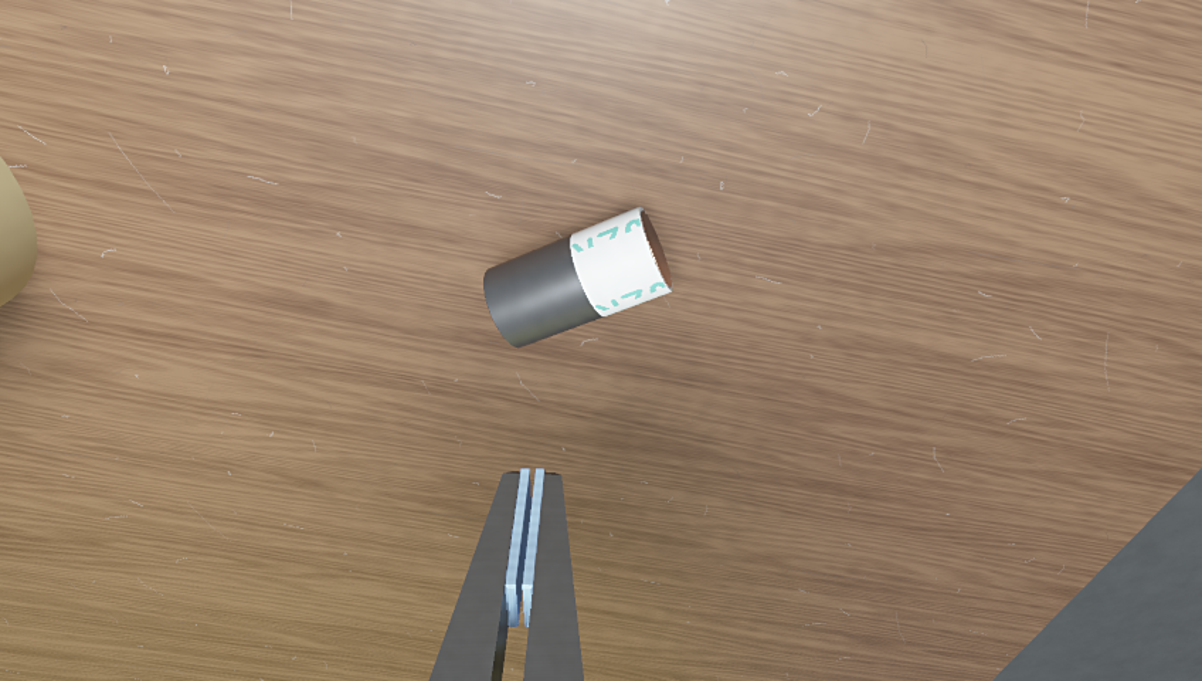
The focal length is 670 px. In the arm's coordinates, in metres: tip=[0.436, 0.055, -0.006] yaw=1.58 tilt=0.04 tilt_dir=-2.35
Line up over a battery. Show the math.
Battery: at (577, 278)
Going straight down, the gripper lands at: (565, 285)
Gap right in the image ≈ 0.003 m
Gap up in the image ≈ 0.002 m
Image right, in the arm's axes = (cos(yaw), sin(yaw)) = (cos(1.58), sin(1.58)) = (-0.009, 1.000)
Image up, in the arm's axes = (-sin(yaw), cos(yaw)) = (-1.000, -0.009)
Move = gap right · image right + gap up · image up = 0.003 · (-0.009, 1.000) + 0.002 · (-1.000, -0.009) = (-0.002, 0.003) m
Goal = tip + move = (0.436, 0.055) + (-0.002, 0.003) = (0.434, 0.058) m
Length of the move = √((-0.002)² + 0.003²) = 0.004 m
Lined up before moving (within 0.02 m)? 0.004 < 0.02, so yes
